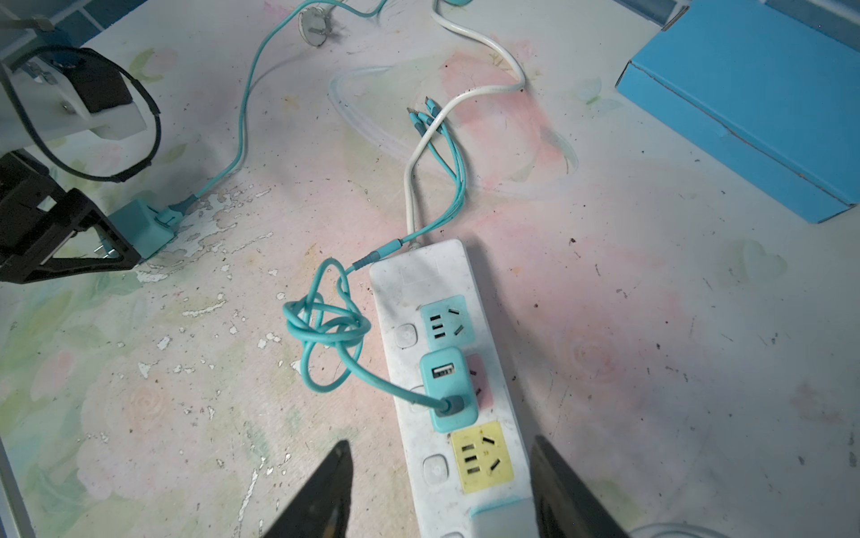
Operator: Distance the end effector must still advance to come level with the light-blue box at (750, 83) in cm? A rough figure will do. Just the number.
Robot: 24
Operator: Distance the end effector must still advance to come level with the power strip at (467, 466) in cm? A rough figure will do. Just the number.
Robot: 6
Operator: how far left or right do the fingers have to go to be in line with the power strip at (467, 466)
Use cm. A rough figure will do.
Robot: 2 right
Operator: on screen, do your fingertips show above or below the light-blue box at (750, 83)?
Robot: below
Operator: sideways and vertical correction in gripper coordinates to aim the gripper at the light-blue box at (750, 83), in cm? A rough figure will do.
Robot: 27 right, 11 up
